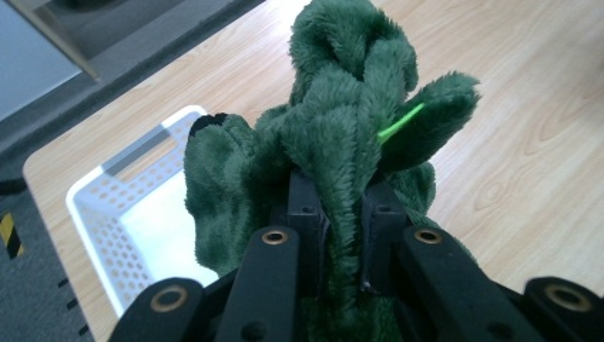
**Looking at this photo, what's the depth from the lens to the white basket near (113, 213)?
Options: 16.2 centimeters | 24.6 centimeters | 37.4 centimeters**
37.4 centimeters

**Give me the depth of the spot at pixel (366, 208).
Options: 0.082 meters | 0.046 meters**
0.082 meters

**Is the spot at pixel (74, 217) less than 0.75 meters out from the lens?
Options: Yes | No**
Yes

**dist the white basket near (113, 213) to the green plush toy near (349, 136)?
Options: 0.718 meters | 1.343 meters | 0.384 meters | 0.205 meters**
0.384 meters

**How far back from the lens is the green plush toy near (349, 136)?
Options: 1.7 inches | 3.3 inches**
3.3 inches

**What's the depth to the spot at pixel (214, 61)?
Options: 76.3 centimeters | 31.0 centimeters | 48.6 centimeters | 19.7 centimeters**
48.6 centimeters

